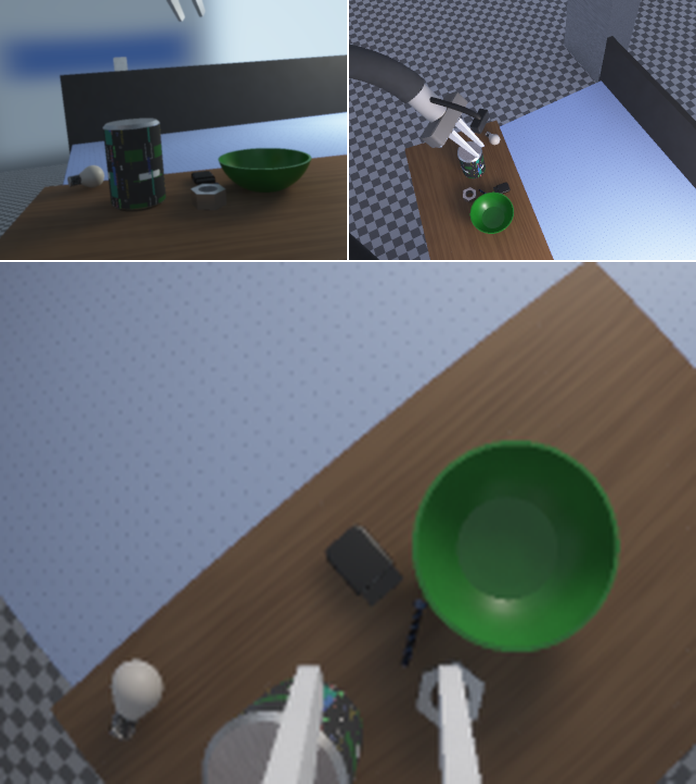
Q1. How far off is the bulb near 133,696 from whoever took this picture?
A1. 34.8 cm

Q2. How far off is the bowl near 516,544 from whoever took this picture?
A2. 36.4 cm

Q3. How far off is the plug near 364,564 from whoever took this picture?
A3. 36.6 cm

